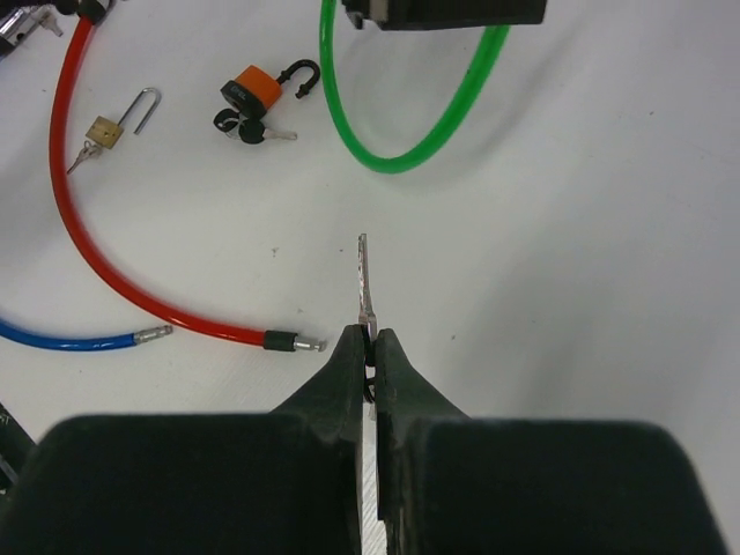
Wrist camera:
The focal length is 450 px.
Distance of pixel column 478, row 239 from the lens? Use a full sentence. Relative to the camera, pixel column 478, row 239 sits at a depth of 369 millimeters.
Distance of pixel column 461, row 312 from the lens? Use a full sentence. Relative to the camera, pixel column 461, row 312 sits at a depth of 357 millimeters.
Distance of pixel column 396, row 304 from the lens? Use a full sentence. Relative to the camera, pixel column 396, row 304 sits at a depth of 369 millimeters.
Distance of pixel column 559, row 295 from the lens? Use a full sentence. Relative to the camera, pixel column 559, row 295 sits at a depth of 346 millimeters.
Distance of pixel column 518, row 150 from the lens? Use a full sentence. Relative to the camera, pixel column 518, row 150 sits at a depth of 381 millimeters.
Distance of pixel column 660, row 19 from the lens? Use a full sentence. Relative to the camera, pixel column 660, row 19 sits at a depth of 386 millimeters.
